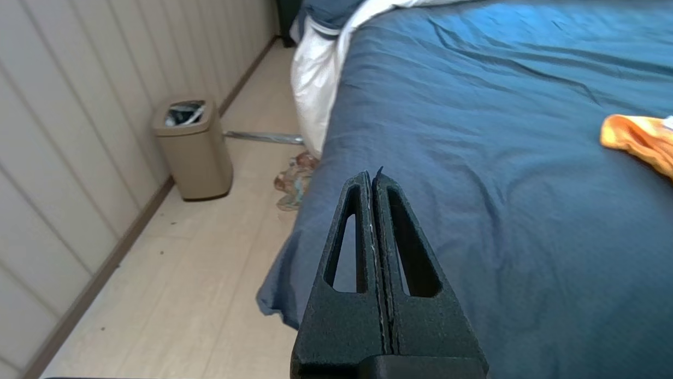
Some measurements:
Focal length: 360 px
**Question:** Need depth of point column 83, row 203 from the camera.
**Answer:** 31.4 inches

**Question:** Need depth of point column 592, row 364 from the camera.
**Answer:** 12.2 inches

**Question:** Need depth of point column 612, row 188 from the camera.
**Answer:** 14.3 inches

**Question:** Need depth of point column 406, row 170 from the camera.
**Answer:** 14.9 inches

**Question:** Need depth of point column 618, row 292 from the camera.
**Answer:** 12.3 inches

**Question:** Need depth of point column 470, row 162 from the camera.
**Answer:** 15.3 inches

